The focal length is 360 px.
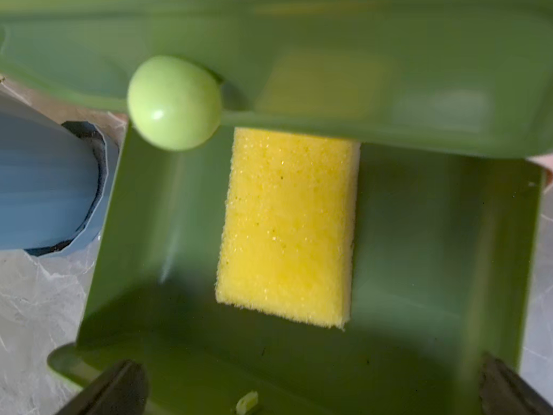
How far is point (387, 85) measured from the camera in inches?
2.90

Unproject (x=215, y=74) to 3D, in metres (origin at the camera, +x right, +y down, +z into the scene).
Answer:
(-0.015, -0.032, 0.092)

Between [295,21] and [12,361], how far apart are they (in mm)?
441

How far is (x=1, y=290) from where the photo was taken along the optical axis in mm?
411

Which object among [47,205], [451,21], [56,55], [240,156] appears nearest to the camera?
[451,21]

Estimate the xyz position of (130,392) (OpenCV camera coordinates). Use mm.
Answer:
(-36, 43, 98)

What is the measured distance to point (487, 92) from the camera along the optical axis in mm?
66

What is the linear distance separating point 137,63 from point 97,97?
0.044m

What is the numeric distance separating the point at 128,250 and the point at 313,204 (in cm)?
11.1

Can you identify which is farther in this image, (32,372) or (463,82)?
(32,372)

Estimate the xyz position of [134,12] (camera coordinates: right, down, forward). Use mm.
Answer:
(-30, -39, 76)

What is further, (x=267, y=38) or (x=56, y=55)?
(x=56, y=55)

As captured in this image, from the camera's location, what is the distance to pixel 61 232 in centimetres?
35.2

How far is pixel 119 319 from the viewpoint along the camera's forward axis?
215 millimetres

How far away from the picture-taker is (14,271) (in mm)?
408

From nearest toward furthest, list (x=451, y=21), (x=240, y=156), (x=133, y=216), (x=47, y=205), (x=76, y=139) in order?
(x=451, y=21), (x=240, y=156), (x=133, y=216), (x=47, y=205), (x=76, y=139)

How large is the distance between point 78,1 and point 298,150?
0.375 ft

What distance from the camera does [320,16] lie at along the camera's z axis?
6.0 cm

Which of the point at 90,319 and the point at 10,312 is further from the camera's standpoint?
the point at 10,312

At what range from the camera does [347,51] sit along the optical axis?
67 mm

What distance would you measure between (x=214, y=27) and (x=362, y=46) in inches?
1.22

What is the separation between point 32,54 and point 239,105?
7.1 cm

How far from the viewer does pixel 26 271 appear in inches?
15.78
